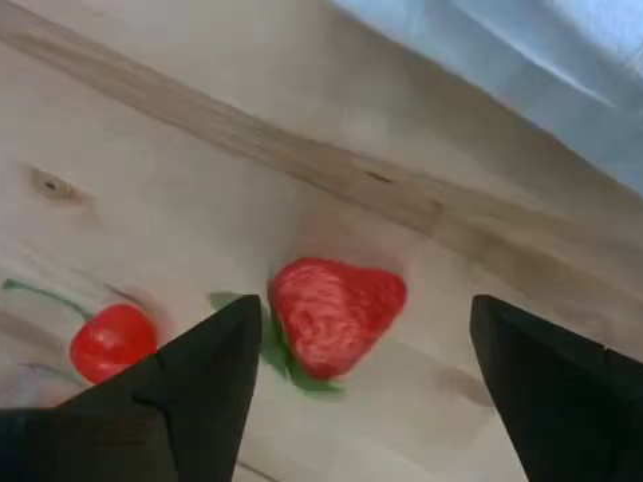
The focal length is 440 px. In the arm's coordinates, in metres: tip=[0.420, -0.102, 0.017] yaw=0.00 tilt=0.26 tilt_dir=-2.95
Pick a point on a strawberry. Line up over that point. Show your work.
Strawberry: at (331, 315)
Where the gripper would land: (380, 308)
Offset right in the picture ≈ -0.011 m
Offset up in the picture ≈ 0.000 m
Picture right, in the arm's axes = (cos(yaw), sin(yaw)) = (cos(0.00), sin(0.00)) = (1.000, 0.000)
Picture up, in the arm's axes = (-sin(yaw), cos(yaw)) = (0.000, 1.000)
Move = offset right × picture right + offset up × picture up = -0.011 × (1.000, 0.000) + 0.000 × (0.000, 1.000) = (-0.011, 0.000) m
New position = tip + move = (0.420, -0.102) + (-0.011, 0.000) = (0.409, -0.102) m
Length of the move = √((-0.011)² + 0.000²) = 0.011 m
Lined up already (within 0.02 m)? 0.011 < 0.02, so yes
